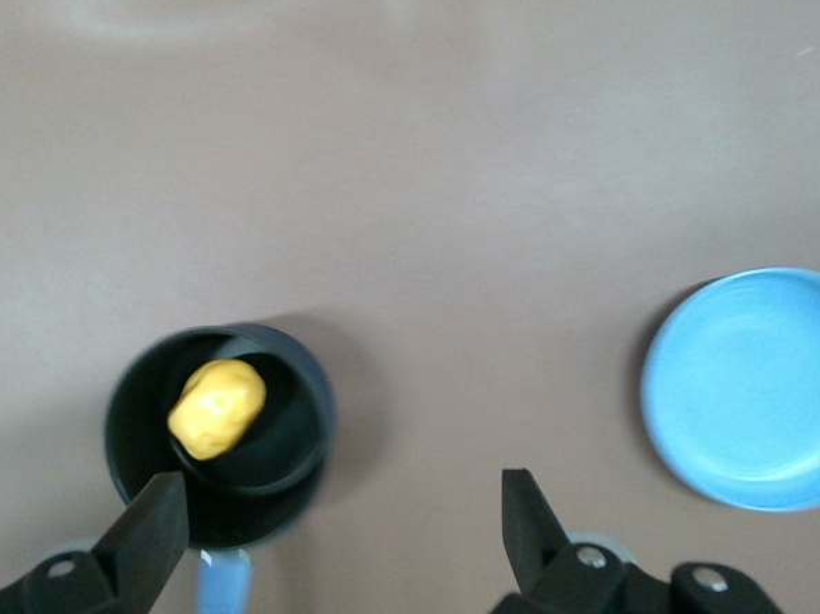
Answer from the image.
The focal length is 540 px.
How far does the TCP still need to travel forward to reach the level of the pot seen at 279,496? 273 mm.
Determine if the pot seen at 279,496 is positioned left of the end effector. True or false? True.
